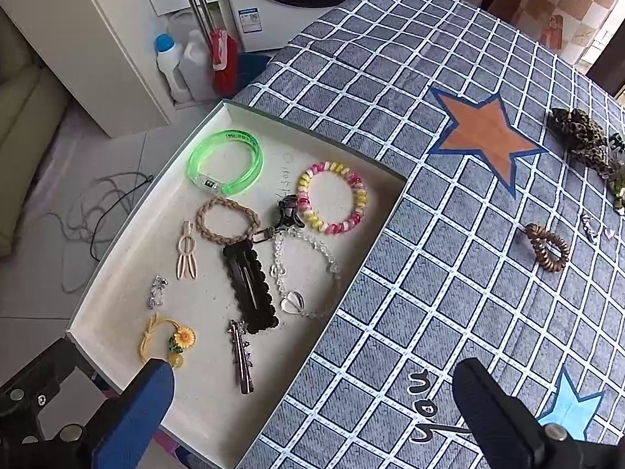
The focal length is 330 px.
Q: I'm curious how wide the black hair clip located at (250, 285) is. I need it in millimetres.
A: To fit around the black hair clip located at (250, 285), the fingers should spread 29 mm.
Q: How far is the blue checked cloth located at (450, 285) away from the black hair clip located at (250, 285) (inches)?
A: Taking depth into account, the blue checked cloth located at (450, 285) and the black hair clip located at (250, 285) are 7.1 in apart.
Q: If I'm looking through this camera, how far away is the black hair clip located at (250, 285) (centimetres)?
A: The black hair clip located at (250, 285) lies at roughly 28.3 cm from the camera.
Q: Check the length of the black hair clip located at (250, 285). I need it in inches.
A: In the real world, the longest dimension of the black hair clip located at (250, 285) is about 3.1 in.
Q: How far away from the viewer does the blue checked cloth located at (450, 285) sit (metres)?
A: Measured from the camera, the blue checked cloth located at (450, 285) is 0.283 m away.
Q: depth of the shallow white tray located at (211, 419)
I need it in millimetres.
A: The shallow white tray located at (211, 419) sits 261 mm from the camera.
